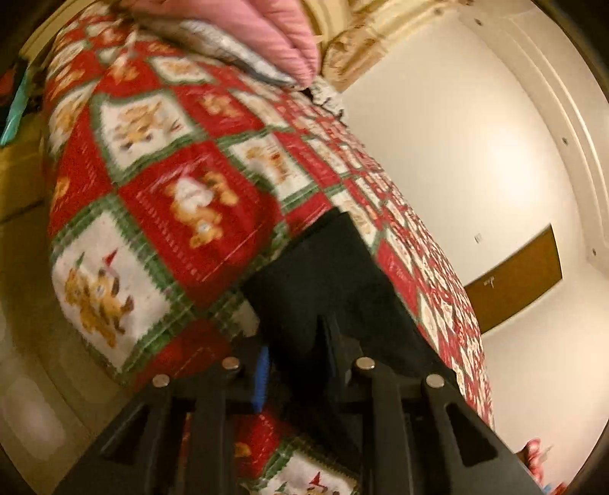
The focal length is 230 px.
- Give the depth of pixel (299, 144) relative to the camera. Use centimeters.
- I'd say 27.4 centimeters.
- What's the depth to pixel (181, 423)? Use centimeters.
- 5.7 centimeters or so.
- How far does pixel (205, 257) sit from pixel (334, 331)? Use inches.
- 3.0 inches or so.
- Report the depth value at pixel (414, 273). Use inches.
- That's 14.2 inches.
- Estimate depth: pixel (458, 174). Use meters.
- The camera is 1.840 meters from pixel (458, 174).
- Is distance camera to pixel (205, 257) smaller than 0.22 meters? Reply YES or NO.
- YES
